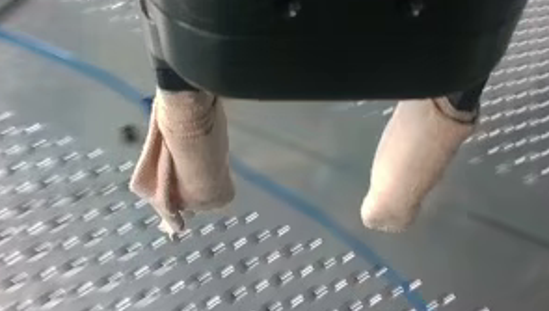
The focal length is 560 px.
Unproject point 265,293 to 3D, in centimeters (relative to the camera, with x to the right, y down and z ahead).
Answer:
(-0.5, 7.3, 29.9)

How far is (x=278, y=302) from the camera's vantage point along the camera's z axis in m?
0.297

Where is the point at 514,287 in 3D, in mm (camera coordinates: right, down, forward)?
(141, 78, 335)

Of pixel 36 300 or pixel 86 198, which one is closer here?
pixel 36 300

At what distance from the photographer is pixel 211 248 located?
31.0 cm

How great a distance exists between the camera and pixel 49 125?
34.3cm

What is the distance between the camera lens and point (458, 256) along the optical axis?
0.342 meters

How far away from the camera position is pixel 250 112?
0.387 metres

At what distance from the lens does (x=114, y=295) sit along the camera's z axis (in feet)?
0.924

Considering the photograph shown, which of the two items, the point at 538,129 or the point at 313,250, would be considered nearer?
the point at 313,250

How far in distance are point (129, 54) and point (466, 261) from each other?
264 mm

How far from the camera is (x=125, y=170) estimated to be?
0.333 meters

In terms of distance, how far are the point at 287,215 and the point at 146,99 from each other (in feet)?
0.405

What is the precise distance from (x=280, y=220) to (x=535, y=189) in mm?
189

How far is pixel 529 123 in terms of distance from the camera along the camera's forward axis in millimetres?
443

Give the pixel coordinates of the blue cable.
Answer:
(58, 60)

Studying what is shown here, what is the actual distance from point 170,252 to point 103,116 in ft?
0.354

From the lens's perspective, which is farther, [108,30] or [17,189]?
[108,30]
